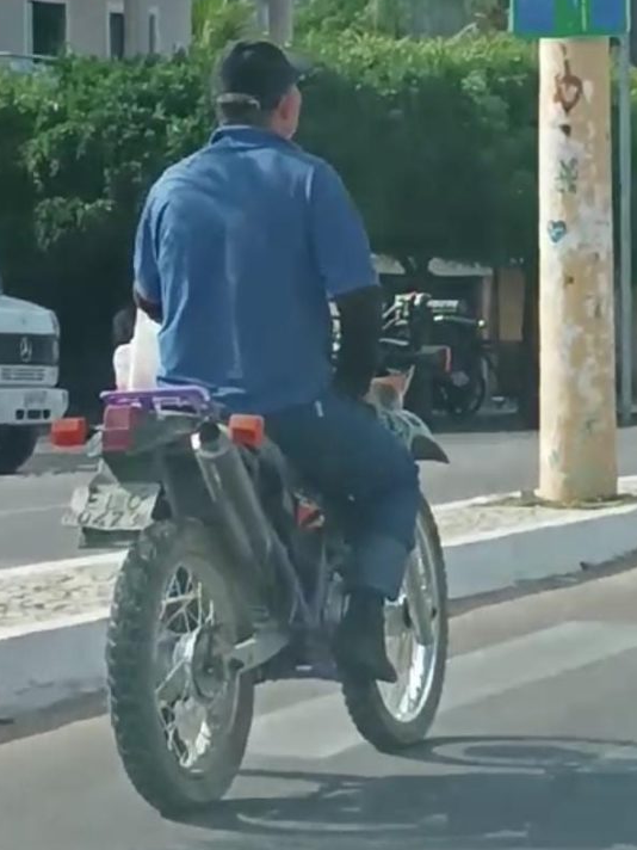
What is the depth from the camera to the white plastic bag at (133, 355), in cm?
868.0
